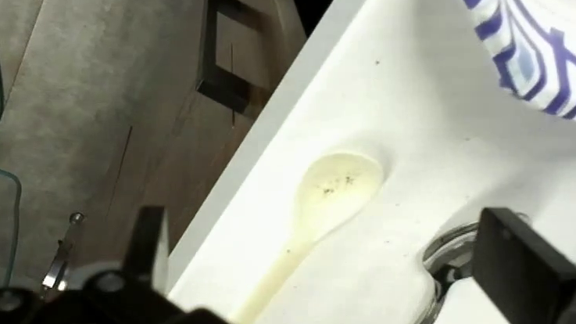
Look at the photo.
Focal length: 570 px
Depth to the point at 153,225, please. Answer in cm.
14 cm.
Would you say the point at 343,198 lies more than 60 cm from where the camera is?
No.
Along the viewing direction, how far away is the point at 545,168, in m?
0.29 m.
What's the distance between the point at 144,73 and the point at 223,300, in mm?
902 mm.
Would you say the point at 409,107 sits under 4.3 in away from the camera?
No.
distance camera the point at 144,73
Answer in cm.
114 cm.
